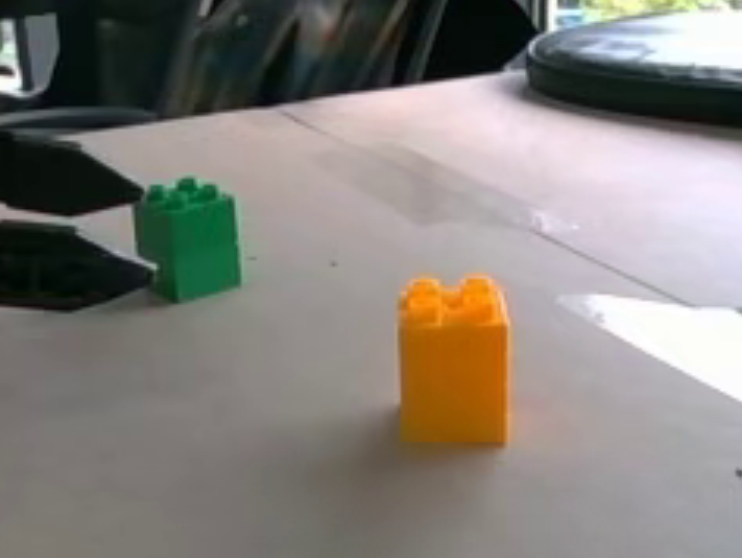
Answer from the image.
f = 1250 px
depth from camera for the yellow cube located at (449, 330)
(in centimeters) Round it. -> about 34 centimeters
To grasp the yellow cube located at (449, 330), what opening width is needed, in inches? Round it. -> about 1 inch
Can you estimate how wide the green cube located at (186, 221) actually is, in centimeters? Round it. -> about 4 centimeters
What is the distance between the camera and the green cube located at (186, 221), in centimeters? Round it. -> about 47 centimeters
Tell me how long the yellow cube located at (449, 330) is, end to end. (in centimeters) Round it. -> about 4 centimeters
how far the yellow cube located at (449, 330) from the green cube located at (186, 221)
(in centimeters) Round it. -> about 16 centimeters
